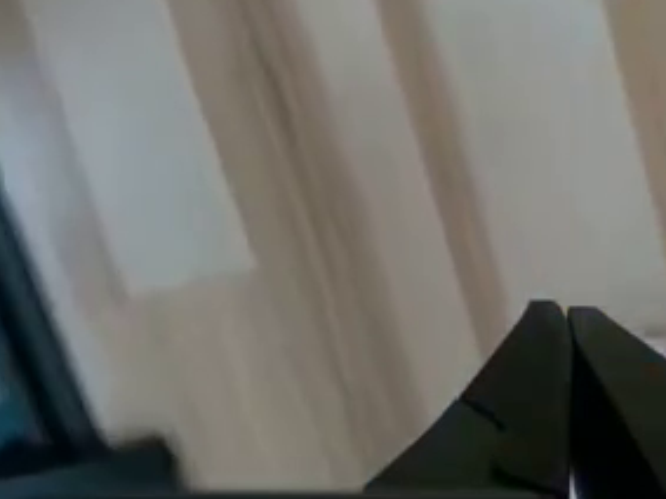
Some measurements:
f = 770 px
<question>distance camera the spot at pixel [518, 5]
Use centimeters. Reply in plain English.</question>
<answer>Roughly 14.3 cm from the viewpoint.</answer>
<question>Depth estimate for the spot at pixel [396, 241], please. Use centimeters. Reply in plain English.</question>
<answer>The spot at pixel [396, 241] sits about 16.4 cm away.</answer>
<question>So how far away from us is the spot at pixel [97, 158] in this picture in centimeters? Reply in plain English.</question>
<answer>Somewhere near 18.2 cm.</answer>
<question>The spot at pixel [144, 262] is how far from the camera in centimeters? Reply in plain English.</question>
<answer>Roughly 18.5 cm from the viewpoint.</answer>
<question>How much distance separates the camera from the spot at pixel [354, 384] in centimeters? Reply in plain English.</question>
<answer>17.6 cm from the camera.</answer>
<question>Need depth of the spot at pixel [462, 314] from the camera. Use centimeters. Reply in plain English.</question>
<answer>It's 16.3 cm away.</answer>
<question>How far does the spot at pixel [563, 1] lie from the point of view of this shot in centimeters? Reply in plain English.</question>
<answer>I'd say 13.9 cm.</answer>
